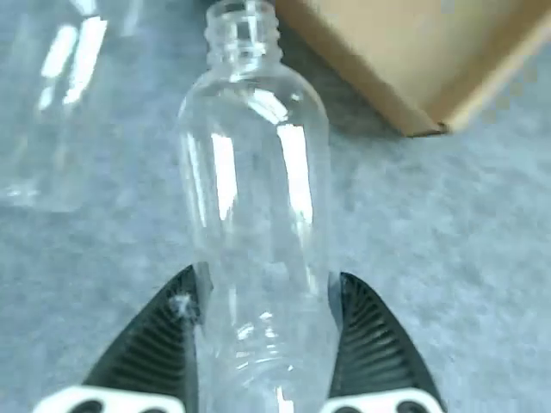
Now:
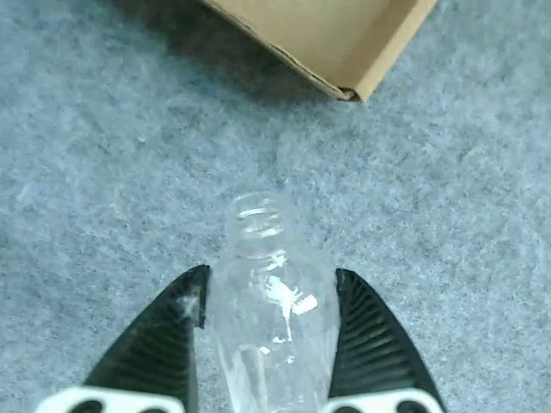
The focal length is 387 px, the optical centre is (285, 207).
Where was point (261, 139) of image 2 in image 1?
[339, 167]
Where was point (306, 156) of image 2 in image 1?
[375, 184]
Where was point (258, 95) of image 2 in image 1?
[342, 130]
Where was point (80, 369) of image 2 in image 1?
hidden
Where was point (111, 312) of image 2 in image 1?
hidden
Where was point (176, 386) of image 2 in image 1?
on the gripper
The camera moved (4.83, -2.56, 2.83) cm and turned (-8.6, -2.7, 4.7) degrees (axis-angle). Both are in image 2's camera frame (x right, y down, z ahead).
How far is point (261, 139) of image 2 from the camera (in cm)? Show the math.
In image 1: (339, 167)
Lens distortion: small
With the camera's turn undone = (339, 167) rotated by (8.6, 2.7, -4.7) degrees = (354, 101)
Disparity in x = 354 - 261 = 93 px
Pixels from centre = 354 - 285 = 69 px
Depth = (focal length * move right - pixels from centre * move ahead) / disparity = (387 * 4.83 - 69 * 2.83) / 93 = (1869.21 - 195.27) / 93 = 1673.94 / 93 = 18.0 cm
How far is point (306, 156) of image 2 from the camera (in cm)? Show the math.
In image 1: (375, 184)
Lens distortion: small
With the camera's turn undone = (375, 184) rotated by (8.6, 2.7, -4.7) degrees = (392, 116)
Disparity in x = 392 - 306 = 86 px
Pixels from centre = 392 - 285 = 107 px
Depth = (focal length * move right - pixels from centre * move ahead) / disparity = (387 * 4.83 - 107 * 2.83) / 86 = (1869.21 - 302.81) / 86 = 1566.4 / 86 = 18.2 cm
